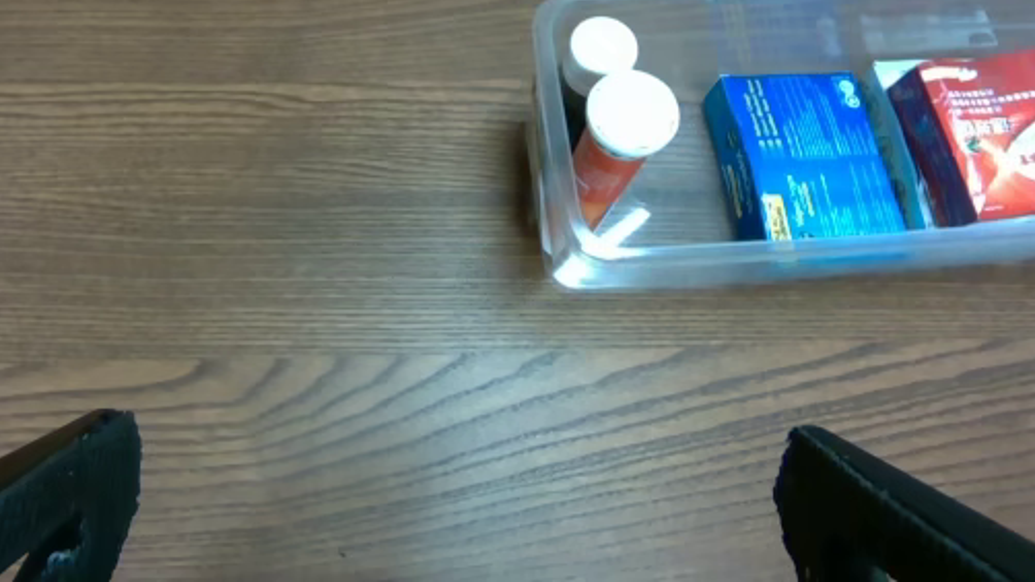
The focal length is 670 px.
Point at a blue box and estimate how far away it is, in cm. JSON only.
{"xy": [805, 172], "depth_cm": 36.2}
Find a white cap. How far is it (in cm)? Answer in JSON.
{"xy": [629, 100], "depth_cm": 24.9}
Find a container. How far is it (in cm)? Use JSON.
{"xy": [817, 27], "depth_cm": 35.2}
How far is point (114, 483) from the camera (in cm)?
9.0
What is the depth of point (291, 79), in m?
0.400
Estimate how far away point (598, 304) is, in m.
0.365
